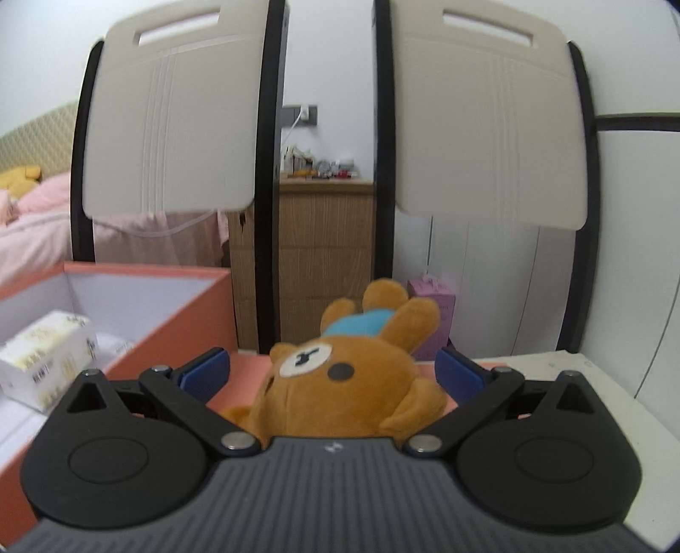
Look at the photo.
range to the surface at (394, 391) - 14.7 cm.
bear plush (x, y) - (344, 378)
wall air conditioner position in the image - No wall air conditioner in this image.
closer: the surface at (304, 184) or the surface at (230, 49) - The surface at (230, 49).
